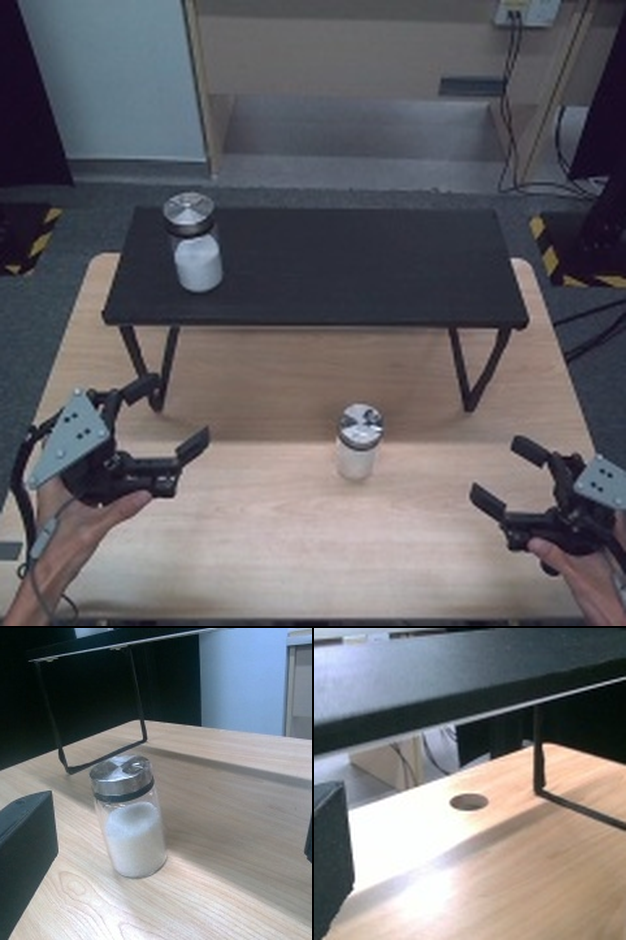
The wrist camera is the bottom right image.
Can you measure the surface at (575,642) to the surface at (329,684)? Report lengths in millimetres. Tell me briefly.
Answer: Around 231 millimeters, point to point.
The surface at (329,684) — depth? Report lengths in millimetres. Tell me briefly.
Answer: About 247 millimeters.
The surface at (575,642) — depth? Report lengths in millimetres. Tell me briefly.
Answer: Around 394 millimeters.
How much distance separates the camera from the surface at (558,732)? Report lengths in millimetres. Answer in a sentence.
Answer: The surface at (558,732) sits about 1756 millimeters away.
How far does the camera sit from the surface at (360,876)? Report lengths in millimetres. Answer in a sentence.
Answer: The surface at (360,876) sits about 524 millimeters away.
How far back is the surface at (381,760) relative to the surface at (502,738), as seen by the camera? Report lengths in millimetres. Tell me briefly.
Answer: Around 474 millimeters, I think.
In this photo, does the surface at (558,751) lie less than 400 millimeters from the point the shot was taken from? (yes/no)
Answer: no
